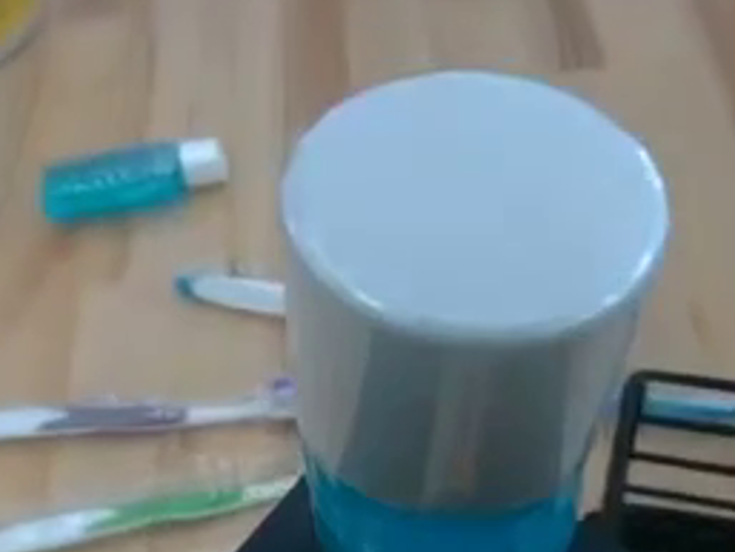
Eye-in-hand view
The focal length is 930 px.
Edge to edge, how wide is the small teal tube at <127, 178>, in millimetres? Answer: 34 millimetres
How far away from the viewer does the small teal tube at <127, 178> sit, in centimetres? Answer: 45 centimetres
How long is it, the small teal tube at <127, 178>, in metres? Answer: 0.09 metres
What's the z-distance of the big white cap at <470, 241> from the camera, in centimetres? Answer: 5 centimetres
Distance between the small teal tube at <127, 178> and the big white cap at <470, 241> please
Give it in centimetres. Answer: 42 centimetres
